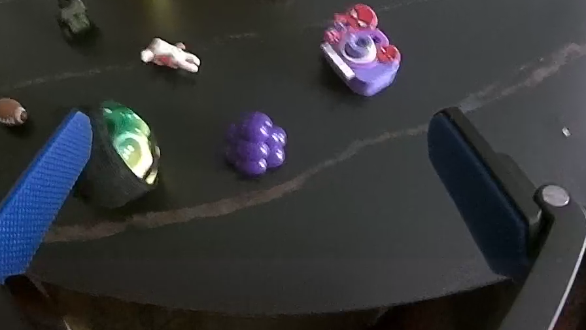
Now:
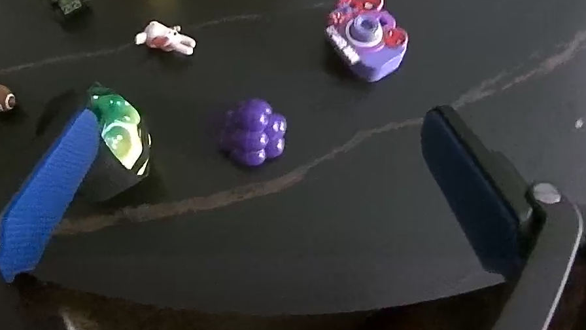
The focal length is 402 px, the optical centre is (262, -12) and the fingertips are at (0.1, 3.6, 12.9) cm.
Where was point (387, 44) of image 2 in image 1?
[380, 61]
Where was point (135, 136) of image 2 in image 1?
[145, 147]
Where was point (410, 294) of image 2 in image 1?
[408, 293]
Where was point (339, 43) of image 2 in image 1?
[334, 60]
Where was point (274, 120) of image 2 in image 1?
[273, 131]
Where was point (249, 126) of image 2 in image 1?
[251, 137]
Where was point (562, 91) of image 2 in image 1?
[549, 101]
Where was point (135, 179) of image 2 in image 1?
[145, 187]
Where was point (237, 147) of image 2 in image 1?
[240, 158]
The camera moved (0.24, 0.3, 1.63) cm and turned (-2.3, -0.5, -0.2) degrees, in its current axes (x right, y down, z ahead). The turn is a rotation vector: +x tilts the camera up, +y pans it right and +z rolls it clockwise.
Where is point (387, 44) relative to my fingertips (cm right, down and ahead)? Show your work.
In image 1: (380, 61)
Lens distortion: small
With the camera's turn undone = (380, 61) rotated by (2.3, 0.5, 0.2) degrees = (383, 45)
Parallax in x = 383 − 387 = -4 px, too small to triangulate
Depth ≈ 25.1 cm
Right of the camera ≈ 8.2 cm
Down from the camera ≈ 3.6 cm
From the fingertips = (right, down, depth) − fingertips = (8.2, 3.6, 25.1) − (0.1, 3.6, 12.9) = (8.1, 0.0, 12.2) cm
Is that point where the fingertips would close? no
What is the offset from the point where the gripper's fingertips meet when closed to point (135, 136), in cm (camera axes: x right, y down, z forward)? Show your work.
In image 1: (145, 147)
Lens distortion: significant, but it mostly cancels in the depth
With the camera's turn undone = (145, 147) rotated by (2.3, 0.5, 0.2) degrees = (150, 128)
Parallax in x = 150 − 135 = 15 px
Pixels from centre = 150 − 262 = -112 px
Depth = (focal length × move right − pixels from centre × move ahead) / parallax = (402 × 0.24 − (-112) × 1.63) / 15 = (96.48 − (-182.56)) / 15 = 279.04 / 15 = 18.6 cm
Right of the camera ≈ -6.4 cm
Down from the camera ≈ 7.5 cm
From the fingertips = (right, down, depth) − fingertips = (-6.4, 7.5, 18.6) − (0.1, 3.6, 12.9) = (-6.5, 3.9, 5.7) cm
Is that point where the fingertips would close? no
